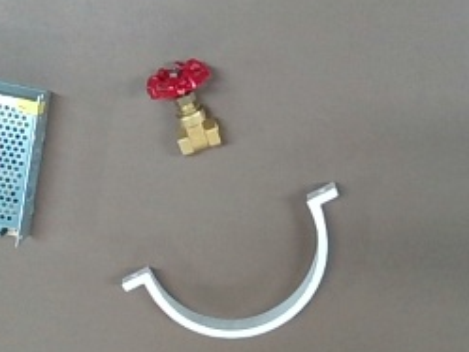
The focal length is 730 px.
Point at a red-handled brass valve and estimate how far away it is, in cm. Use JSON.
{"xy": [174, 83], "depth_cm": 57.4}
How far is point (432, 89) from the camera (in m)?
0.603
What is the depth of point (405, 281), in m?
0.634
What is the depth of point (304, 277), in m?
0.638
